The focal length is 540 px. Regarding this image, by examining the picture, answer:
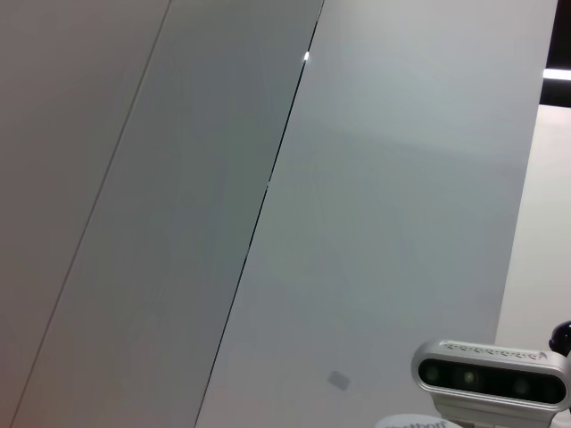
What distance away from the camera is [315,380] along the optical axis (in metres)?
0.817

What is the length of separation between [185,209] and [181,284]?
104 mm

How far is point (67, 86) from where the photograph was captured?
460mm

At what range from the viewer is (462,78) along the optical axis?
0.882m

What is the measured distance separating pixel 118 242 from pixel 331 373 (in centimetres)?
40.6

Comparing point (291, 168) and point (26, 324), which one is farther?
point (291, 168)

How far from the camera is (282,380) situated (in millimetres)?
827

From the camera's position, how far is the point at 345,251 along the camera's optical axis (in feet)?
2.809

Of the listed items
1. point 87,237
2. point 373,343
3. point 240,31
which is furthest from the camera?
point 373,343

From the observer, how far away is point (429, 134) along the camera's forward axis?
0.871 m

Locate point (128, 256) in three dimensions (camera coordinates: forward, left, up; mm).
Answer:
(590, 163, -44)

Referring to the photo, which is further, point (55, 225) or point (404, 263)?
point (404, 263)

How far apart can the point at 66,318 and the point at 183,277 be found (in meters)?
0.207

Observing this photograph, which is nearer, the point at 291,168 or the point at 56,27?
the point at 56,27

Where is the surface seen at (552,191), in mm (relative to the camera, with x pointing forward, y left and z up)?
(2363, -1176, 107)

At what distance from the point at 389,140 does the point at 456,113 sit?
4.39 inches

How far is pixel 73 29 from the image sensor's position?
17.88 inches

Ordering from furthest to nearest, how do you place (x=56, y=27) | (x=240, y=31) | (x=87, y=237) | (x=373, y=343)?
(x=373, y=343), (x=240, y=31), (x=87, y=237), (x=56, y=27)

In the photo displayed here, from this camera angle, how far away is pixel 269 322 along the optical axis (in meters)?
0.854

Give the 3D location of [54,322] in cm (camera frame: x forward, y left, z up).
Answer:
(50.5, 20.6, -9.8)

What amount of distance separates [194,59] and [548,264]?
2083 mm

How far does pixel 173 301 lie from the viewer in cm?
70.0

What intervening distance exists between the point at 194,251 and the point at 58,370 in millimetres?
241
